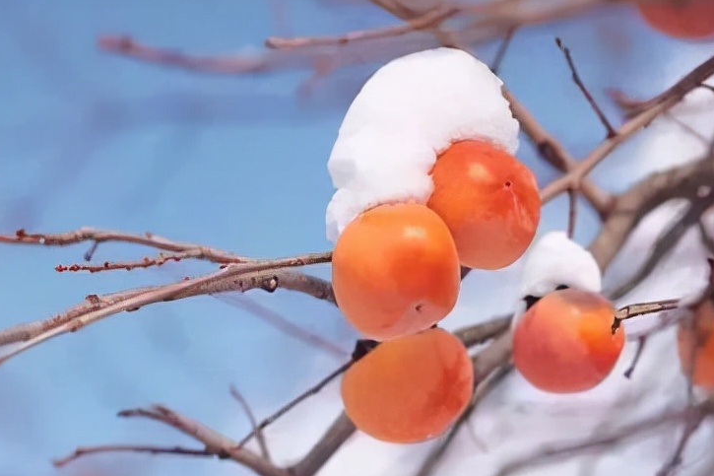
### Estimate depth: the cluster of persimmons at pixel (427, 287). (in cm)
39.0

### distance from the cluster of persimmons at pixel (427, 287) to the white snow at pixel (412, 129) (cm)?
8.5

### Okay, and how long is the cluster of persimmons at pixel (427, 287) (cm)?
13.6

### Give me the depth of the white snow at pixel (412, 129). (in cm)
43.4

